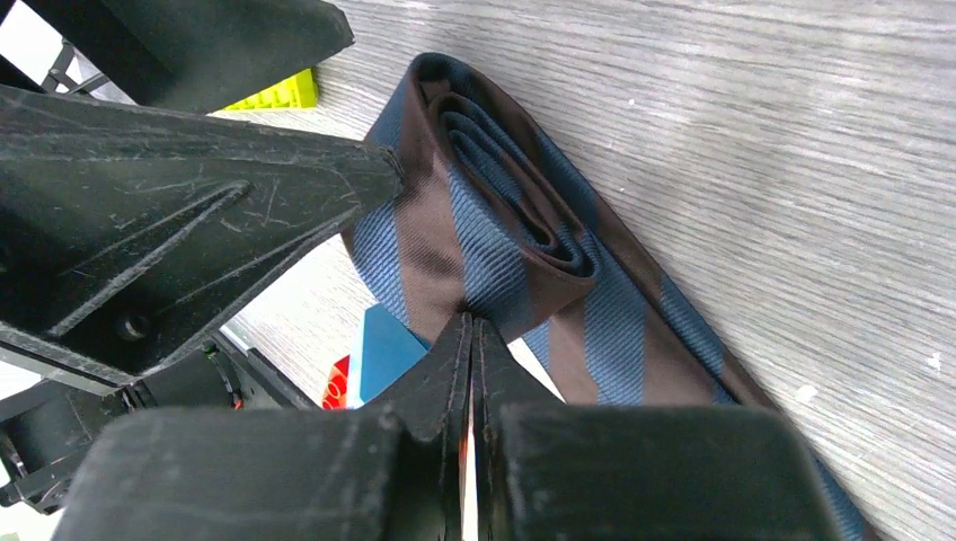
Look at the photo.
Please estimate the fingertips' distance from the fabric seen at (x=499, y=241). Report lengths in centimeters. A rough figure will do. 3 cm.
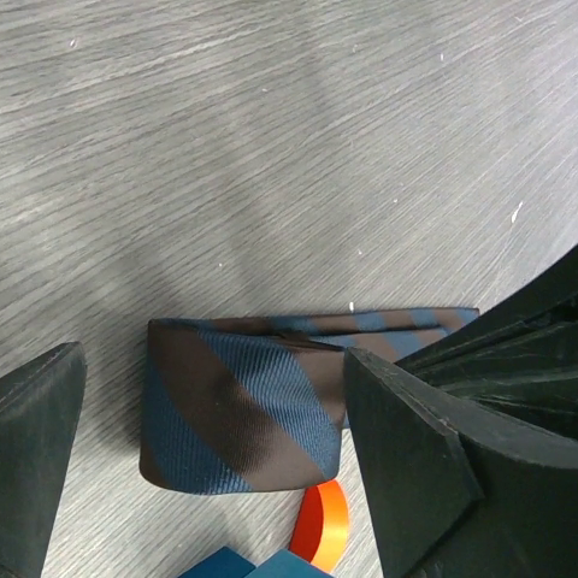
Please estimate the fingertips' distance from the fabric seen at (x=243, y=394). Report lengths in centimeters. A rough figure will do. 2 cm.
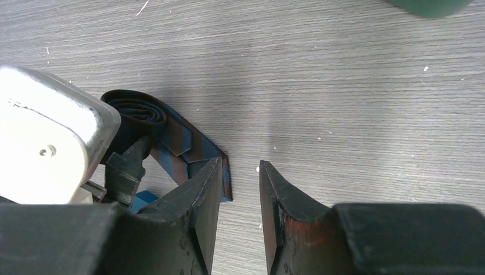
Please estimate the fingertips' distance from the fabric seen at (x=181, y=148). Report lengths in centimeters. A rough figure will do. 14 cm.
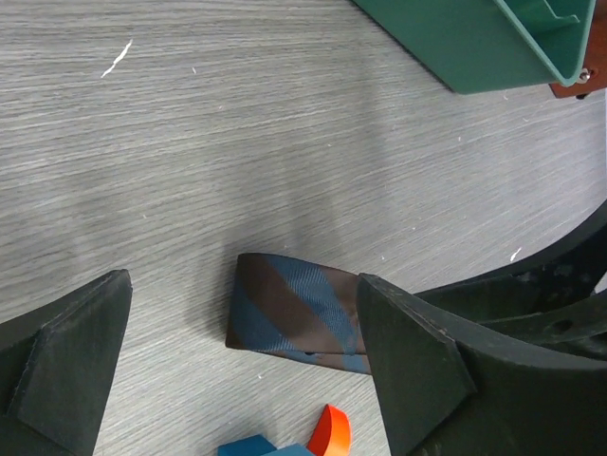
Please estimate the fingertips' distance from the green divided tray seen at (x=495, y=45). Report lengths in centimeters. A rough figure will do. 26 cm.
